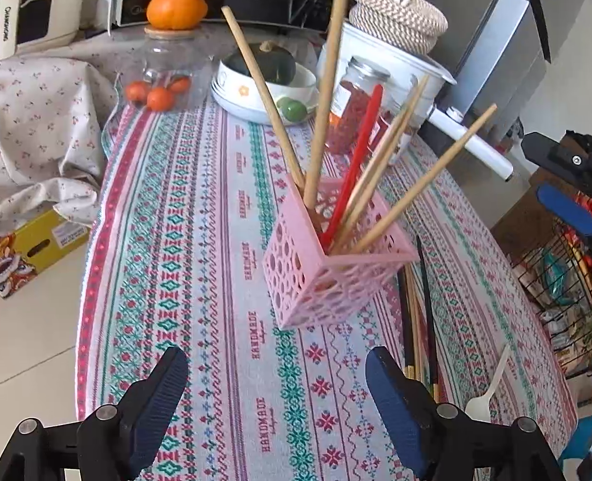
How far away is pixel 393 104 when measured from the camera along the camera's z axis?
36.9 cm

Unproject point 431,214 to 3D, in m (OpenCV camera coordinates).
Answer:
(0.208, -0.043, 0.427)

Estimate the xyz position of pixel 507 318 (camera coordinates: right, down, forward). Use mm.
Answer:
(301, 100, 334)

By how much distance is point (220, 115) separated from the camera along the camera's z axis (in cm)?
41.5

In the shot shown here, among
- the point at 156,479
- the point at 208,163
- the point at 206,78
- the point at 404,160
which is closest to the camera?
the point at 156,479

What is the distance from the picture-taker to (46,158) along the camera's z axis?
14.83 inches

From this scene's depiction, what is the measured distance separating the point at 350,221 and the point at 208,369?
152 mm

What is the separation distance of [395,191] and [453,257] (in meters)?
0.131

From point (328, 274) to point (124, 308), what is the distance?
0.517 feet

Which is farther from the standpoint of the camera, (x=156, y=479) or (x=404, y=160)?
(x=404, y=160)

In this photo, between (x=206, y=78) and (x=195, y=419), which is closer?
(x=195, y=419)

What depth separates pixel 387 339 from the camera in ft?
0.849

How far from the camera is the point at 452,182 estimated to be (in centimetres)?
53.4

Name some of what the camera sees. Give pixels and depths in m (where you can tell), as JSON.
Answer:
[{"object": "white plastic fork", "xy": [479, 409], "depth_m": 0.222}, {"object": "wire rack", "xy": [565, 276]}, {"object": "pink perforated holder", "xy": [326, 267], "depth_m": 0.161}, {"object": "red plastic spoon", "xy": [353, 174], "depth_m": 0.212}, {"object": "patterned tablecloth", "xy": [200, 247], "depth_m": 0.260}]

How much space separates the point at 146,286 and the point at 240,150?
221 mm

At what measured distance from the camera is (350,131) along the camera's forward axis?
41.0cm

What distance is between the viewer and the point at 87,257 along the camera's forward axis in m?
0.219

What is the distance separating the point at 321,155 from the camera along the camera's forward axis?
0.155 m
